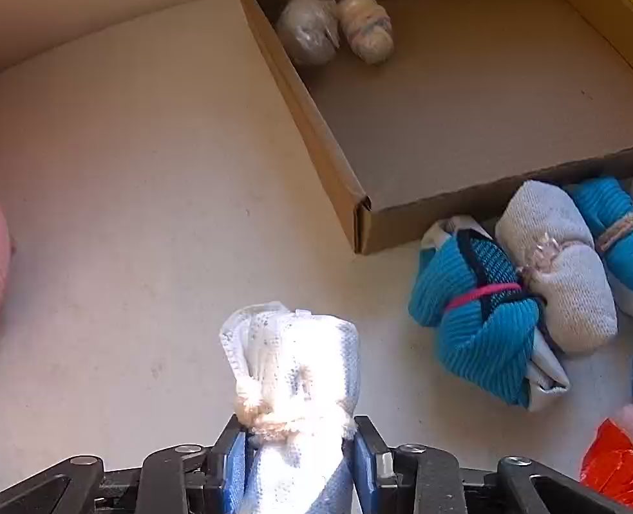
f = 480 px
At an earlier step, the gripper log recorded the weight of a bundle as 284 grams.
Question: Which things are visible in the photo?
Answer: Gripper, rolled fabric bundles, cardboard box, red object, pale surface

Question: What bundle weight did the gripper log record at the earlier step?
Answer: The gripper log recorded a bundle weight of 284 grams.

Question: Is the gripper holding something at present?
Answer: Yes, it is.

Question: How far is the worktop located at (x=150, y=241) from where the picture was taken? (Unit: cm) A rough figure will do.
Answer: 29

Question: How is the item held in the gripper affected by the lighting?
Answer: It is brightly lit, and parts of it appear overexposed.

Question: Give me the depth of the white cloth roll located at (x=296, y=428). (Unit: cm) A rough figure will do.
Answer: 12

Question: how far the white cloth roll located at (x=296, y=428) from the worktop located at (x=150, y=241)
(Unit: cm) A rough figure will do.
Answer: 20

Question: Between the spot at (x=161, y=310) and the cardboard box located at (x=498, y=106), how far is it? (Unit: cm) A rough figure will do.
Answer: 27

